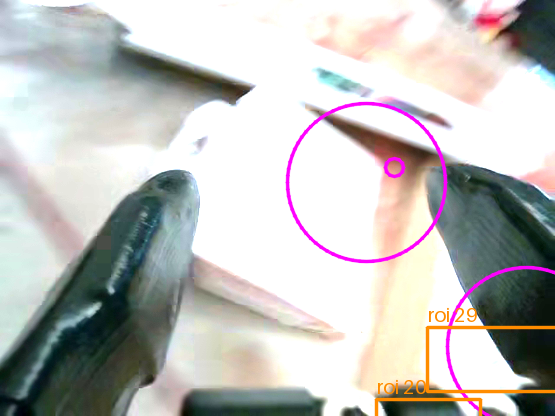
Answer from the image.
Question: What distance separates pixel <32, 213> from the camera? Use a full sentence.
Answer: The range from the camera to pixel <32, 213> is 12.2 cm.

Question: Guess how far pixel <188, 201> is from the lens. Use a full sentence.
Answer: The distance from the camera to pixel <188, 201> comes out to 8.6 cm.

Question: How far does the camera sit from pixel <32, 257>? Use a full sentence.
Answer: Pixel <32, 257> lies at roughly 11.3 cm from the camera.

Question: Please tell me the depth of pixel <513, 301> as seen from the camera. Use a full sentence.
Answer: From the viewpoint of this photo, pixel <513, 301> is 6.6 cm away.

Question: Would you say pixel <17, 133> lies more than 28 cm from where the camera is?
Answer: no

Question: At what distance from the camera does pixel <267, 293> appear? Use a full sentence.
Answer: Pixel <267, 293> lies at roughly 11.2 cm from the camera.

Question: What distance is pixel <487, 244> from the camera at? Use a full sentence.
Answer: Measured from the camera, pixel <487, 244> is 7.2 cm away.

